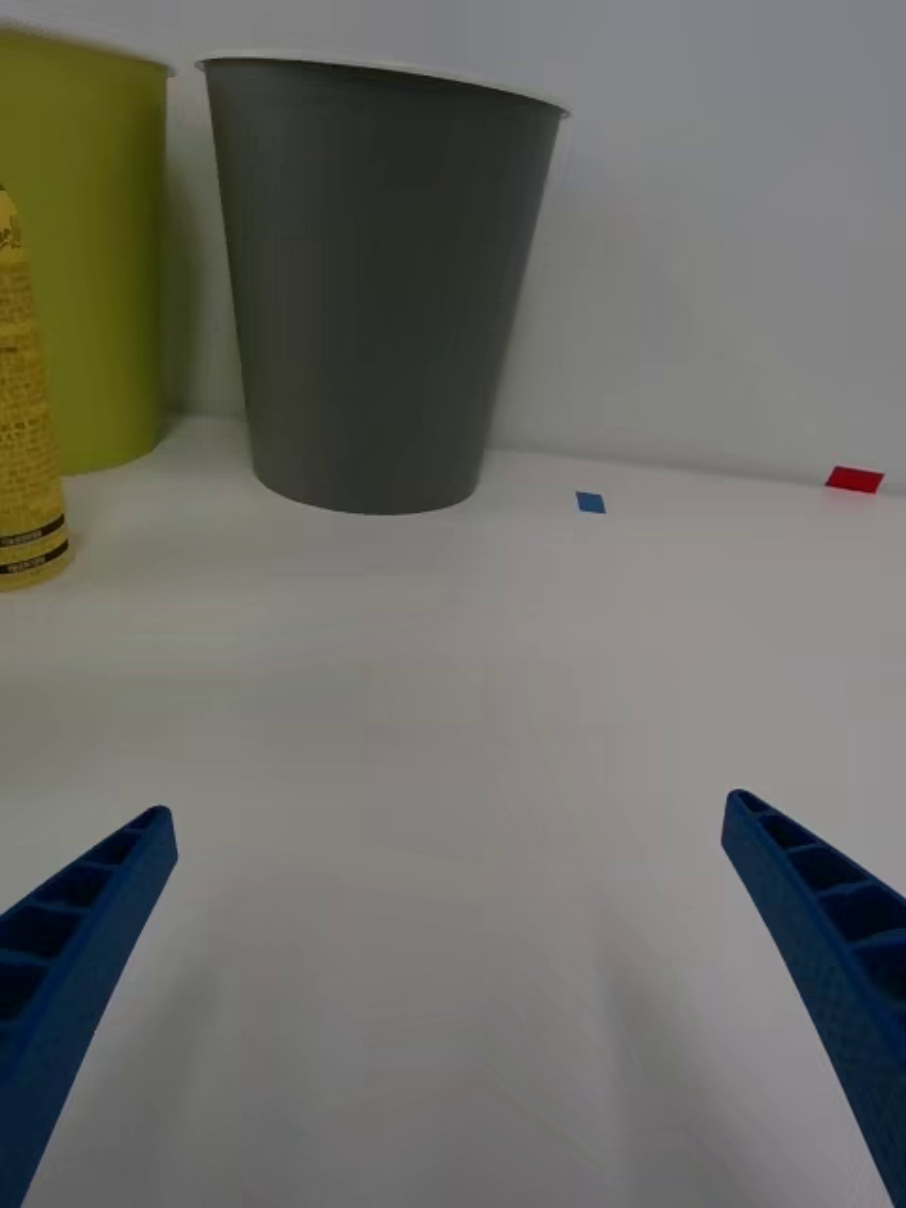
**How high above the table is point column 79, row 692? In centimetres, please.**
0.0

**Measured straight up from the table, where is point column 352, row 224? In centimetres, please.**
16.2

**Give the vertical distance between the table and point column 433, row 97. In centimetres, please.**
22.0

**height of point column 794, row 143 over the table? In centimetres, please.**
23.8

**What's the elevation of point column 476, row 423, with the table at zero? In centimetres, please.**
5.5

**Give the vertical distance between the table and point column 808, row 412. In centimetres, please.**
5.9

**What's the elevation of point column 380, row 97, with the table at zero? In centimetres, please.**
21.7

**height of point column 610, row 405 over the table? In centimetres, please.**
4.4

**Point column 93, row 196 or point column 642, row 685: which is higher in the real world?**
point column 93, row 196

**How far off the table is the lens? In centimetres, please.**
18.3

